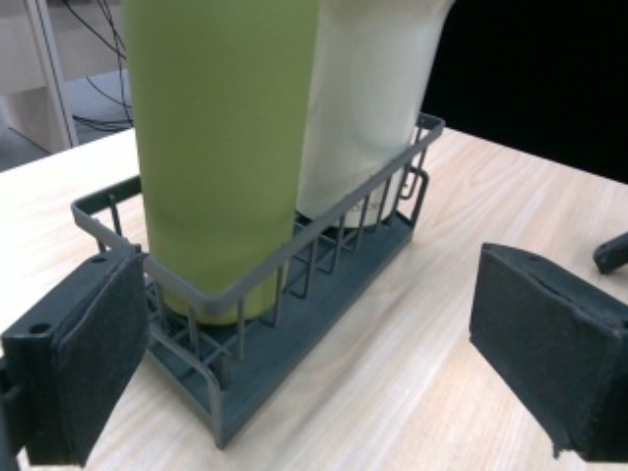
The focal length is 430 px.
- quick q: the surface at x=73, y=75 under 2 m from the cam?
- Yes.
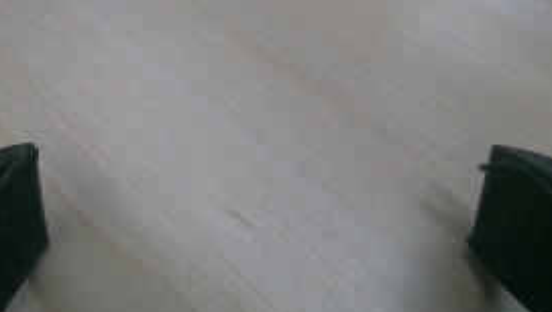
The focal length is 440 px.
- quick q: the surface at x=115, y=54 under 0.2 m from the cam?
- Yes.
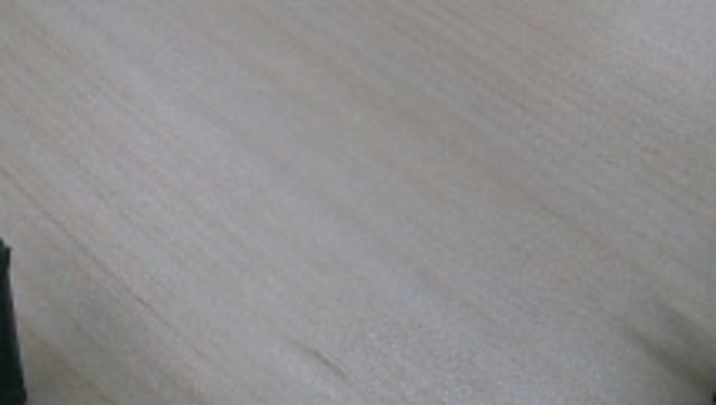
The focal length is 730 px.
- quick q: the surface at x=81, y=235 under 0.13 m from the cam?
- Yes.
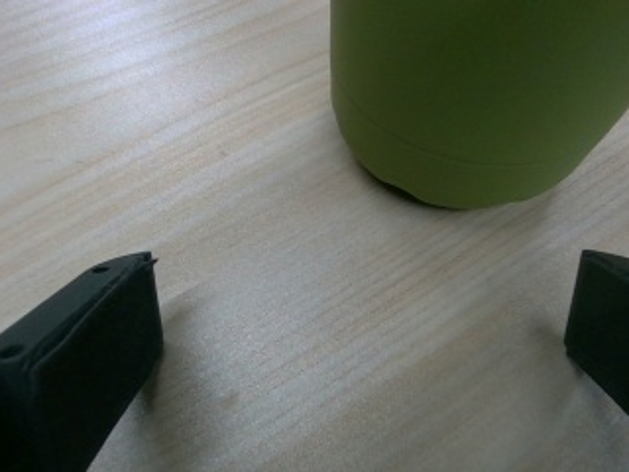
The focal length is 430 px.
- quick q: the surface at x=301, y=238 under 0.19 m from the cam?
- Yes.
